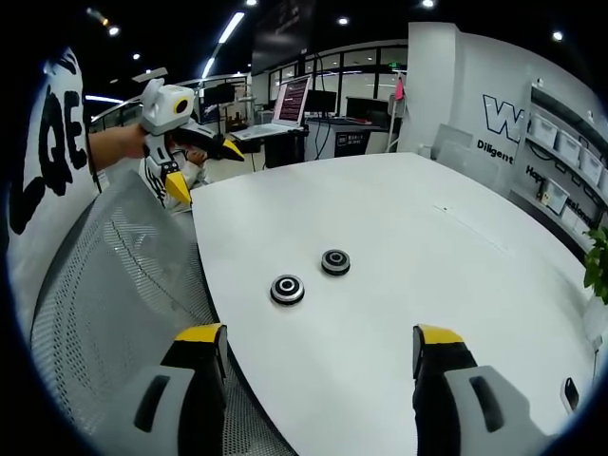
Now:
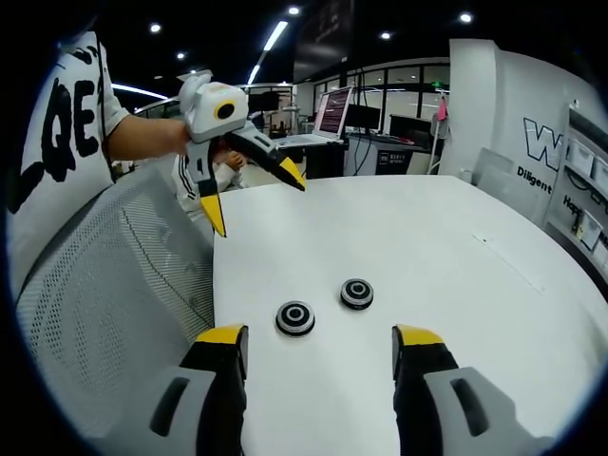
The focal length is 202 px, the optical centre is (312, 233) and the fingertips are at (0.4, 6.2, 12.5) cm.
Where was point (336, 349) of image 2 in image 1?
[326, 311]
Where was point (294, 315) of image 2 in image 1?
[286, 287]
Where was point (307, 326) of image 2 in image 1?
[298, 295]
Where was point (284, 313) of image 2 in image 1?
[277, 285]
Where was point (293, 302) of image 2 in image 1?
[283, 276]
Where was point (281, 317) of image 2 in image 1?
[275, 289]
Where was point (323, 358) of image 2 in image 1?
[315, 324]
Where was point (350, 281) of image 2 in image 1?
[328, 252]
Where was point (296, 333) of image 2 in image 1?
[290, 302]
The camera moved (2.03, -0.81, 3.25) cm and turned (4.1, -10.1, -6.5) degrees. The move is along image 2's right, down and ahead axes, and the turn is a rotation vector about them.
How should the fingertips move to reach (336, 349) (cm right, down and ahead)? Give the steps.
Match in image 1: (326, 311)
Lens distortion: too large to triangulate
Estimated depth ≈ 19.1 cm
Right of the camera ≈ 2.6 cm
Down from the camera ≈ 12.5 cm
Offset = (right, down, depth) − fingertips = (2.6, 12.5, 19.1) − (0.4, 6.2, 12.5) = (2.2, 6.3, 6.6) cm
Between the fingers? no
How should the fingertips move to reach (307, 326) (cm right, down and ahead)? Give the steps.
Match in image 1: (298, 295)
Lens distortion: small
Corrected for the turn = (298, 295) rotated by (-4.1, 10.1, 6.5) degrees = (326, 311)
Parallax in x = 326 − 307 = 19 px
Pixels from centre = 326 − 312 = 14 px
Depth = (focal length × move right − pixels from centre × move ahead) ÷ parallax = (202 × 2.03 − 14 × 3.25) ÷ 19 = (410.06 − 45.5) ÷ 19 = 364.56 ÷ 19 = 19.2 cm
Right of the camera ≈ -0.6 cm
Down from the camera ≈ 9.5 cm
Offset = (right, down, depth) − fingertips = (-0.6, 9.5, 19.2) − (0.4, 6.2, 12.5) = (-1.0, 3.3, 6.7) cm
Between the fingers? no
